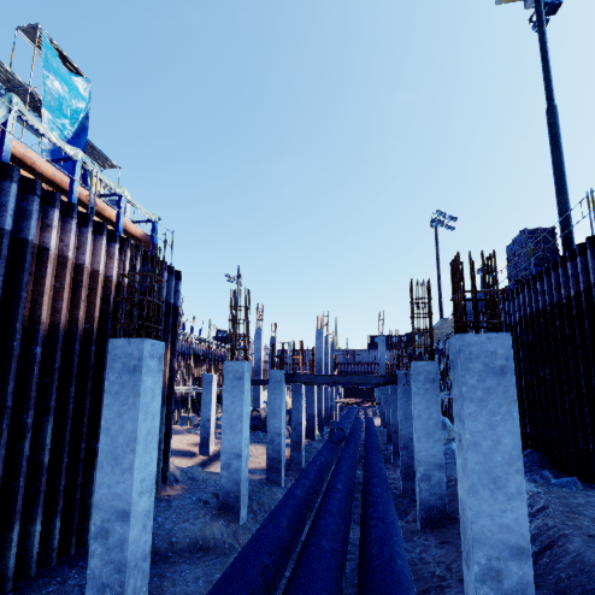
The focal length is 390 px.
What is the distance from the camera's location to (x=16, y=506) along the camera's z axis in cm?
645

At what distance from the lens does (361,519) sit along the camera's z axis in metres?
6.73

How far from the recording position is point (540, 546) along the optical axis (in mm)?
6171

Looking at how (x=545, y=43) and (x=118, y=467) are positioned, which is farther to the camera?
(x=545, y=43)

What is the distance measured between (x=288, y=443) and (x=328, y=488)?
14483 millimetres

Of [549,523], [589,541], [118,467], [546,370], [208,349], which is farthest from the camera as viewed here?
[208,349]

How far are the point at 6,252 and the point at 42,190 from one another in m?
1.71

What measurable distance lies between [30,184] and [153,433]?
5361 millimetres

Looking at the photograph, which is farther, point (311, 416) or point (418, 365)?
point (311, 416)

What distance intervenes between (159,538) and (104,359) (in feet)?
13.8

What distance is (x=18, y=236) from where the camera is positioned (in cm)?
702

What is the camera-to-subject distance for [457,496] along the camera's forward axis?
10.7 metres

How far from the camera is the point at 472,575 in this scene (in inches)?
173

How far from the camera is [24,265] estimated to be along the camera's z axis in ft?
22.9

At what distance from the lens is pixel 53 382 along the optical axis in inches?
293

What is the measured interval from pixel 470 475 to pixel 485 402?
88cm

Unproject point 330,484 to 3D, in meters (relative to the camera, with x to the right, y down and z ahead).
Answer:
(0.74, 4.29, 8.56)

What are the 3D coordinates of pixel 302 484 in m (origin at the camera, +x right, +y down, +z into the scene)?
(0.11, 4.20, 8.36)

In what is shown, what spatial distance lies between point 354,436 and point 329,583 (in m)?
13.6

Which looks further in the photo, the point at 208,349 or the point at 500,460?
the point at 208,349

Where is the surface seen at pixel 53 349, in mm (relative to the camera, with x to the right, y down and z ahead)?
(-4952, 1089, 7560)

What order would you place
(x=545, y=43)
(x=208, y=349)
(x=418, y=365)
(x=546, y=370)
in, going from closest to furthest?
(x=418, y=365)
(x=546, y=370)
(x=545, y=43)
(x=208, y=349)

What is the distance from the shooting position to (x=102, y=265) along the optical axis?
9148 mm
